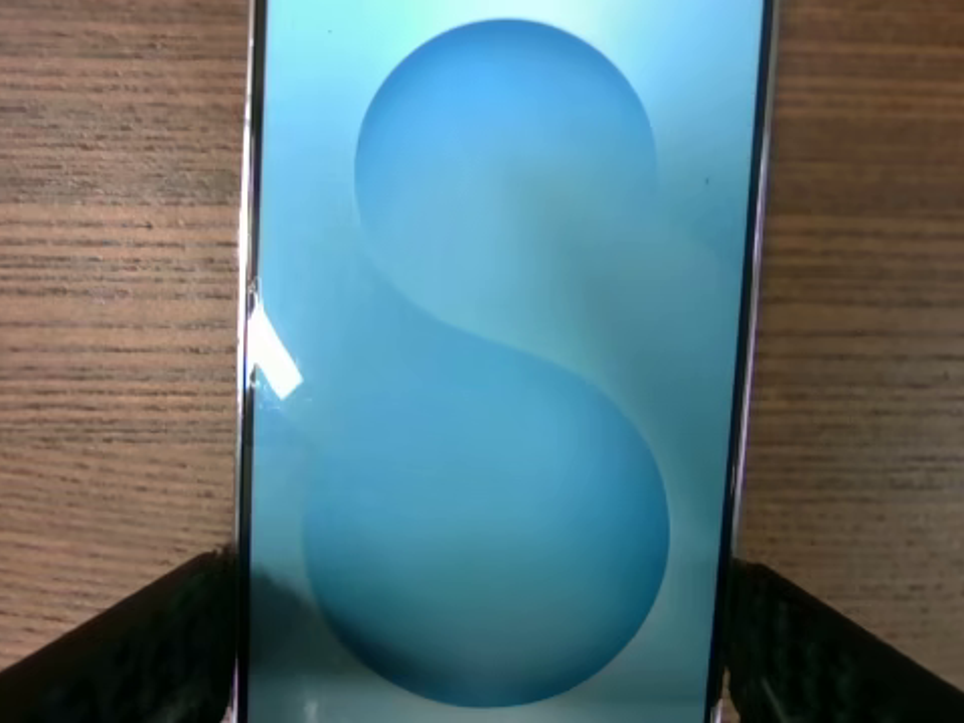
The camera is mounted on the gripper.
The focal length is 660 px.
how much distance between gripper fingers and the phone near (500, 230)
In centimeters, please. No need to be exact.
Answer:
Right now, the phone near (500, 230) is 5 centimeters from the gripper tips.
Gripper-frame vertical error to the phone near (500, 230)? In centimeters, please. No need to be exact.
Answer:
The up/down offset of the phone near (500, 230) from the tool axis, in the end effector's frame, is 5 centimeters up.
